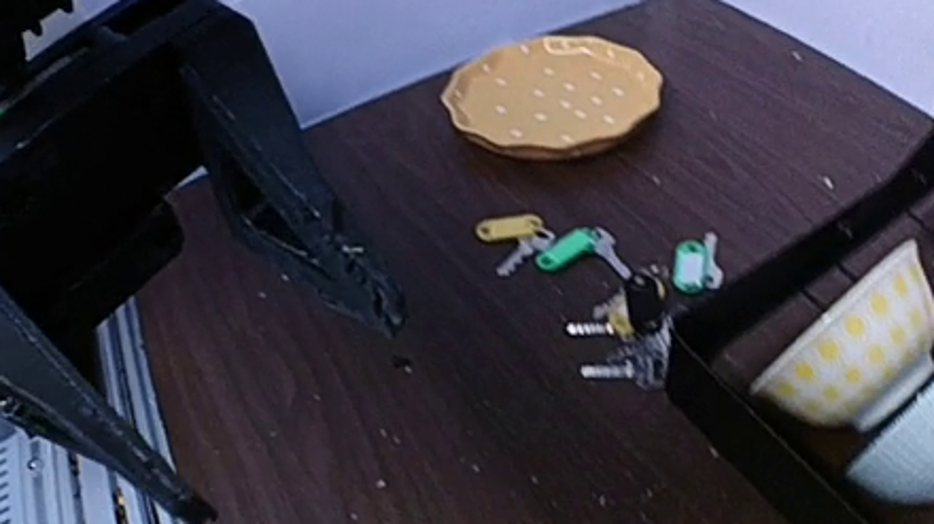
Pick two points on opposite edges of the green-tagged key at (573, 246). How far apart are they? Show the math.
Real span ≈ 5.2 cm
Opposite edges: (537, 264), (600, 233)
Span in pixels = sqrt((600 - 537)^2 + (264 - 233)^2) = 70 px
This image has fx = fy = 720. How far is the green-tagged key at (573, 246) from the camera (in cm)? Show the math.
Depth = focal length * real span / span in pixels = 720 * 5.2 / 70 = 53.5 cm
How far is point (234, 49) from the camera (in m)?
0.149
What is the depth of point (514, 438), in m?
0.413
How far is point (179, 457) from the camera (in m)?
0.438
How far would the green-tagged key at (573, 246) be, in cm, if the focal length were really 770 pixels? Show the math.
Depth = focal length * real span / span in pixels = 770 * 5.2 / 70 = 57.2 cm
